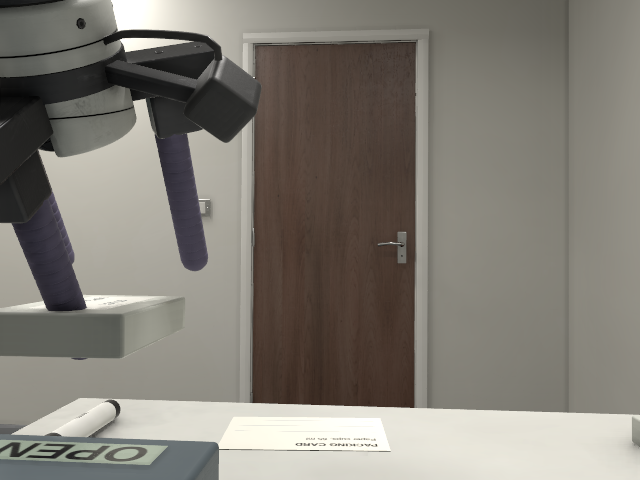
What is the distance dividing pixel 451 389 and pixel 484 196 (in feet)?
3.038

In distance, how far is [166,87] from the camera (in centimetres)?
23.2

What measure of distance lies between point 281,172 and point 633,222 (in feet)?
4.962

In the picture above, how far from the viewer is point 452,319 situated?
2575mm

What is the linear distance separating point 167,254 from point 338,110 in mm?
1098

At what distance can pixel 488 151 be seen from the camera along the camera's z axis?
8.447 feet

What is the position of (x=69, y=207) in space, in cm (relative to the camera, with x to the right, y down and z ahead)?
(-126.0, -16.3, 273.5)

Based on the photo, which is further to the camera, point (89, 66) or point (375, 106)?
point (375, 106)

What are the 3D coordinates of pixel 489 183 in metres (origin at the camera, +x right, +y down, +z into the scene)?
(0.802, -0.267, 2.572)

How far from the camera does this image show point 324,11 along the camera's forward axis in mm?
2648

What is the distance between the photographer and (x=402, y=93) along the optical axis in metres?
2.613

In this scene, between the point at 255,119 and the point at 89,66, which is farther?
the point at 255,119

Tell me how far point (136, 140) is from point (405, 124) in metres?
1.331

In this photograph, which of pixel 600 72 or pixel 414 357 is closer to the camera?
pixel 600 72

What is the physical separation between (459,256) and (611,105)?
89.4cm

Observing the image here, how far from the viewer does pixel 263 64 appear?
2670mm

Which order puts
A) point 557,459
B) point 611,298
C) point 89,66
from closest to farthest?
point 89,66 → point 557,459 → point 611,298

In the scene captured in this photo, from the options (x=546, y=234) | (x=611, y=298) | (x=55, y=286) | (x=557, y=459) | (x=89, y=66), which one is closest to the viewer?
(x=89, y=66)

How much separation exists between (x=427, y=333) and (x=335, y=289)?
482 mm

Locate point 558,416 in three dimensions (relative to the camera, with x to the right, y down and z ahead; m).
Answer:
(0.211, 0.156, 0.481)

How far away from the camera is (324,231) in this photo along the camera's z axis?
2.633 metres

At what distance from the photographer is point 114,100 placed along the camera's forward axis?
0.806 feet

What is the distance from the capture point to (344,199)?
2627mm
